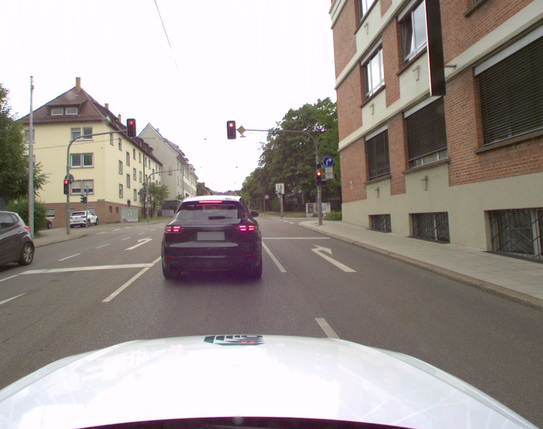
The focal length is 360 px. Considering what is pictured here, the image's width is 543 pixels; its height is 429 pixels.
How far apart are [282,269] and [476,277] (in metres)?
3.61

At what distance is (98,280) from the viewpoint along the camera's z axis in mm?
6942

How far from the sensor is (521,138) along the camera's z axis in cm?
853

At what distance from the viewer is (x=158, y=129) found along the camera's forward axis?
239ft

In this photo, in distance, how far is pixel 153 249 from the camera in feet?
37.7

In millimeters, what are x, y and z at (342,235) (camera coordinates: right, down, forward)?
(2725, 801, 15049)

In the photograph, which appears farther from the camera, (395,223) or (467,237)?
(395,223)

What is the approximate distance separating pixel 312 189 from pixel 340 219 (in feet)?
70.8

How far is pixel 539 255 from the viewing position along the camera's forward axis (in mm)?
8674

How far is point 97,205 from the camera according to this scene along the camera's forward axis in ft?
120

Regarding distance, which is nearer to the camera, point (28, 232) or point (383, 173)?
point (28, 232)

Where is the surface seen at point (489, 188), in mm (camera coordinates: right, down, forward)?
(5306, -661, 9680)

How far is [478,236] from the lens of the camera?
33.4 feet

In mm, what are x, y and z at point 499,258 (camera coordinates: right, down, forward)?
(4945, 930, 8720)

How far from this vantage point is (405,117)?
13916 mm

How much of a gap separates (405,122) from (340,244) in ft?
17.0

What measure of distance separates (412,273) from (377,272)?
0.67 metres

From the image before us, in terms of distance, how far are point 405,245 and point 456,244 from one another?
4.36 ft

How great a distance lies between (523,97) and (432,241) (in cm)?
473

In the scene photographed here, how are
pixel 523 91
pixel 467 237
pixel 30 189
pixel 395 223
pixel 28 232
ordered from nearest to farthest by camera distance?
pixel 523 91 < pixel 28 232 < pixel 467 237 < pixel 395 223 < pixel 30 189

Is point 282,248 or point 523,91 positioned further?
point 282,248

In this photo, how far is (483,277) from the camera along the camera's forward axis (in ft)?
22.9

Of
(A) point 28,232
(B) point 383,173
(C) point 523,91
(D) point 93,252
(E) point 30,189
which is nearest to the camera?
(C) point 523,91
